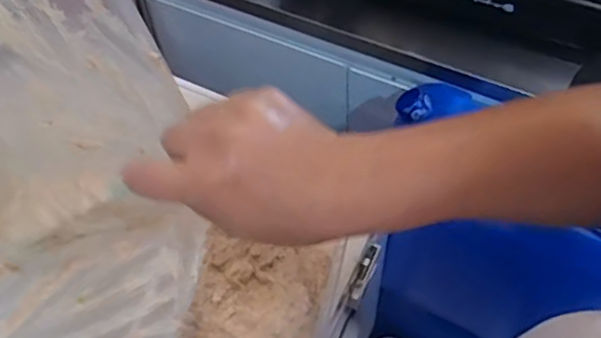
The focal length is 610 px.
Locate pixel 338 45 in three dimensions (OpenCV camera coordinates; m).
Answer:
(0.056, -0.184, 0.880)

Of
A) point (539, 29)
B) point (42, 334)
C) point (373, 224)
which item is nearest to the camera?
point (373, 224)

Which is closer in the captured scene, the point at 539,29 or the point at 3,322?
the point at 3,322

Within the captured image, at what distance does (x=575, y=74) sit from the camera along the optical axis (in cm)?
77.2

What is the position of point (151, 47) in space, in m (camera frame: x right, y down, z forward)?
(-0.096, -0.079, 0.383)

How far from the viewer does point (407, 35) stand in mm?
835

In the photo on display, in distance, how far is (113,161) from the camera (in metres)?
0.46

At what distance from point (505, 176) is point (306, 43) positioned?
1.977 feet

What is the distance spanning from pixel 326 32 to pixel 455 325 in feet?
1.64

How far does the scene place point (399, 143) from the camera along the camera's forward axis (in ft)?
1.14

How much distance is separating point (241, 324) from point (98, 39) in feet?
0.89

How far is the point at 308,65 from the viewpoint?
933 millimetres

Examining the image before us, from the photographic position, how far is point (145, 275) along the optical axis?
42.2 cm

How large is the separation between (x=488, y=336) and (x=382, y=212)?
2.288ft

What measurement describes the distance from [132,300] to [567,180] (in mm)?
279

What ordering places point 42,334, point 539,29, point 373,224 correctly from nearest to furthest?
point 373,224, point 42,334, point 539,29

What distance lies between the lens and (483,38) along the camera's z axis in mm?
790

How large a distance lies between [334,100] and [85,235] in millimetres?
585

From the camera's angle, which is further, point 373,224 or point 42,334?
point 42,334

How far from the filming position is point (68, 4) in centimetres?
36.6

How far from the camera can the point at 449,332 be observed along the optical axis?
3.350 feet

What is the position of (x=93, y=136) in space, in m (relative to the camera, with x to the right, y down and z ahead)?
(-0.154, -0.025, 0.445)
